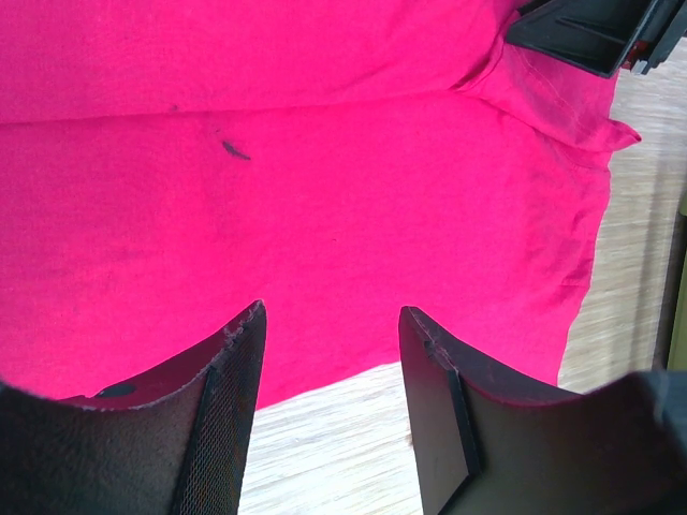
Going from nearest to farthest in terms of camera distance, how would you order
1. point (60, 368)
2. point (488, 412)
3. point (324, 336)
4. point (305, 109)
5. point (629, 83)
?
point (488, 412) < point (60, 368) < point (305, 109) < point (324, 336) < point (629, 83)

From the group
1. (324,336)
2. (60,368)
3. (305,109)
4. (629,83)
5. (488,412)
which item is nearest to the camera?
(488,412)

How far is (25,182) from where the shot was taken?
207mm

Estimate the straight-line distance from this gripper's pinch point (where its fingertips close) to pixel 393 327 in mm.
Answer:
191

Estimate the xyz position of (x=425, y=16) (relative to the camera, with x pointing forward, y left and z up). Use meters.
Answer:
(0.286, -0.056, 0.167)

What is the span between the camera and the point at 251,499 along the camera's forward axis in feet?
0.99

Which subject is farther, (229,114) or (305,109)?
(305,109)

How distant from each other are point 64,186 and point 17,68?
5.6cm

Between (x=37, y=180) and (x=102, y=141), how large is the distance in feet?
0.12

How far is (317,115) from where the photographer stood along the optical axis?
27.1 cm

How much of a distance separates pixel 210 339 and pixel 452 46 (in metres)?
0.28

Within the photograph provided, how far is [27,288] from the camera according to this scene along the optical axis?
0.22 metres

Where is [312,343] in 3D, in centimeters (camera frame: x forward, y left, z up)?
(30.1, 2.3, -6.0)

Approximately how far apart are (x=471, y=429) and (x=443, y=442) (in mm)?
19

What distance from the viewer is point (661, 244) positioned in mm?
508

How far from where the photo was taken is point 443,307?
1.159 ft

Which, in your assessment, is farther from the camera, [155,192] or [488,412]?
[155,192]

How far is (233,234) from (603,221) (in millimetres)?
390

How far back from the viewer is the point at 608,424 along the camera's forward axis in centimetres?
4.1

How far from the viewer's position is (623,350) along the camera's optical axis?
1.668 feet

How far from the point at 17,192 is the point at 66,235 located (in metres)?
0.03

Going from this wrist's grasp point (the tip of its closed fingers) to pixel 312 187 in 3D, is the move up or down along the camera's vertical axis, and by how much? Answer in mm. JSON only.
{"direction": "up", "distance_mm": 66}

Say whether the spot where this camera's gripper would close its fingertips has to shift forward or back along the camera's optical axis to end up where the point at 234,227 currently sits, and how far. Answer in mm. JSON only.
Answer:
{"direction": "forward", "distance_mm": 111}

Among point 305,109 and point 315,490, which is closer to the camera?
point 305,109

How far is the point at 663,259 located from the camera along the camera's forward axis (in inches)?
20.29

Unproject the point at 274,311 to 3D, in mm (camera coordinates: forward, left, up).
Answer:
(283, 47, -35)

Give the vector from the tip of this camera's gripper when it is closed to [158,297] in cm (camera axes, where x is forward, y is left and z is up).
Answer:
(9.7, 10.6, -0.4)
